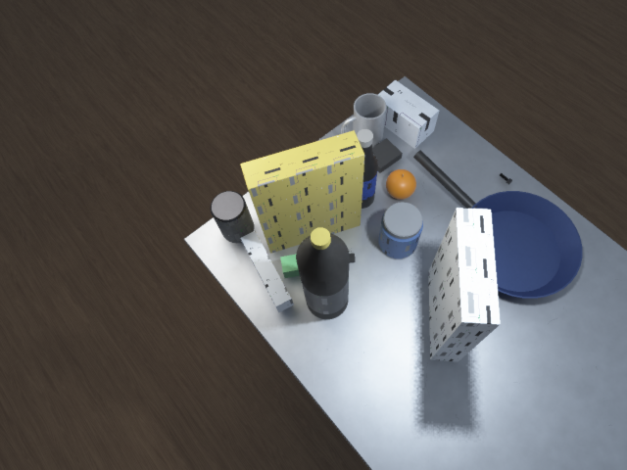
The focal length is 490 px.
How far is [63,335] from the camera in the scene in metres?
1.79

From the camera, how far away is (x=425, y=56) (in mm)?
2252

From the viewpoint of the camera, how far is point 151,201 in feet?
6.60

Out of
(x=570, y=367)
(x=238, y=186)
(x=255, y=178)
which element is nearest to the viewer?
(x=255, y=178)

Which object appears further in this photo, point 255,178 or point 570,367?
point 570,367

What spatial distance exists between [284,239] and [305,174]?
230mm

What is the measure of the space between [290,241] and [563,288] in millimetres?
551

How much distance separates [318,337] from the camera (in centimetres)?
98.5

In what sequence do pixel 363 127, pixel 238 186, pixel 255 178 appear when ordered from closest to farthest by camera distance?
pixel 255 178 → pixel 363 127 → pixel 238 186

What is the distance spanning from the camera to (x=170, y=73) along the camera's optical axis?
7.539ft

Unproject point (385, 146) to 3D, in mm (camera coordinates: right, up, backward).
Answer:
(168, 207, -1142)

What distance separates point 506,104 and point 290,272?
154.4 cm

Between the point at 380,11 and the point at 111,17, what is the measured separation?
1.36 m

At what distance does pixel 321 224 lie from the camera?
102.0 centimetres

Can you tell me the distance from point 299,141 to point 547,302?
4.392 ft

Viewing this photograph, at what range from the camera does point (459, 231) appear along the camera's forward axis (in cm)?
75.3

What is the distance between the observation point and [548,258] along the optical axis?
3.355ft

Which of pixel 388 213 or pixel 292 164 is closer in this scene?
pixel 292 164

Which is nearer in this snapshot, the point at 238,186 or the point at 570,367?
the point at 570,367

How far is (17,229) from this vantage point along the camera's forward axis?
6.533 feet

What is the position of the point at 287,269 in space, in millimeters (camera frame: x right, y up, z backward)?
(-54, -72, -1012)

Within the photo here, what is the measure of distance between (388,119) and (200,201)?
1063 millimetres

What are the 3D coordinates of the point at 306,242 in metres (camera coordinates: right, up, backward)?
(-0.012, -0.012, -0.786)
